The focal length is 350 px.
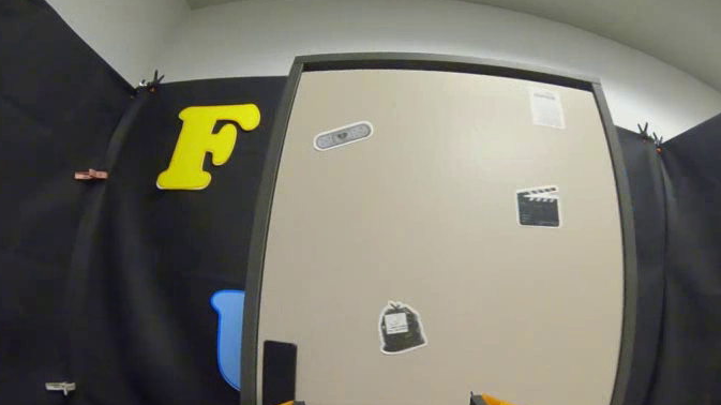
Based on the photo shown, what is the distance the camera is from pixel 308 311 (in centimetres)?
27.2

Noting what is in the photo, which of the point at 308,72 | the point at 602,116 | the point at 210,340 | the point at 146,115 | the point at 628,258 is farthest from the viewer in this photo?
the point at 146,115

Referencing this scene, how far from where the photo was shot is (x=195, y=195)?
821 mm

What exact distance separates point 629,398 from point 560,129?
98.4 cm

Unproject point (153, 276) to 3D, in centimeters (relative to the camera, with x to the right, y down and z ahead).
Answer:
(-52.1, 19.2, 73.2)

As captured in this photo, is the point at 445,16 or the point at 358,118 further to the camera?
the point at 445,16

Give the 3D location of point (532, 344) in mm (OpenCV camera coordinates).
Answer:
(144, 131, 238)

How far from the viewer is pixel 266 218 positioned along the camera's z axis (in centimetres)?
31.0

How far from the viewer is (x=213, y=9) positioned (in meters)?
1.076

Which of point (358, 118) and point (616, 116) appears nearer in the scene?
point (358, 118)

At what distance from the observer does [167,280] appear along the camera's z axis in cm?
73.6

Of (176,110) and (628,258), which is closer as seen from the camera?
(628,258)

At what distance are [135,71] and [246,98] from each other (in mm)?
462

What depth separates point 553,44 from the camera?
1232 mm

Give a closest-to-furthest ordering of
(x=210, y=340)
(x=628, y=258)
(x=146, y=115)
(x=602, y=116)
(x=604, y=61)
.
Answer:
(x=628, y=258) < (x=602, y=116) < (x=210, y=340) < (x=146, y=115) < (x=604, y=61)

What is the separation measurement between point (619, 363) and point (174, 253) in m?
0.894

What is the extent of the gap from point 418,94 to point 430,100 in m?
0.015

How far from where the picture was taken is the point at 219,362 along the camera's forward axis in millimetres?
699

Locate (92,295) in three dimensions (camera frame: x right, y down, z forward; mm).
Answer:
(-705, 239, 666)

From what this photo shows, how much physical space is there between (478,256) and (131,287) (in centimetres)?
82.8

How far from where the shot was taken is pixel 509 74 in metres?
0.343

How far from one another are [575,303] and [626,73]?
5.360 ft

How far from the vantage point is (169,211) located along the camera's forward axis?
0.798 metres
